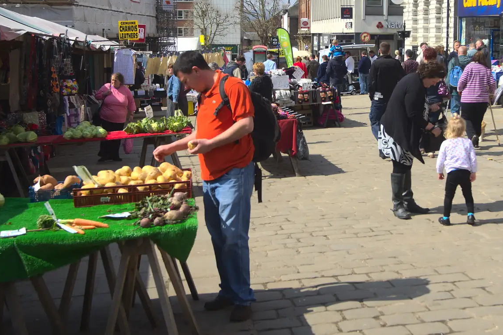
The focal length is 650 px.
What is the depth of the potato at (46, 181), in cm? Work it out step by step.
Edge pixels: (33, 181), (57, 181)
Actual size: about 18.7 cm
Apparent size = 57 - 33 = 24 px
Depth = focal length * actual size / apparent size = 650 * 18.7 / 24 = 506.5 cm
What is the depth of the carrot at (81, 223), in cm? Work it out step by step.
Edge pixels: (59, 220), (108, 224)
Actual size: about 30.5 cm
Apparent size = sqrt((108 - 59)^2 + (224 - 220)^2) = 49 px
Depth = focal length * actual size / apparent size = 650 * 30.5 / 49 = 404.6 cm
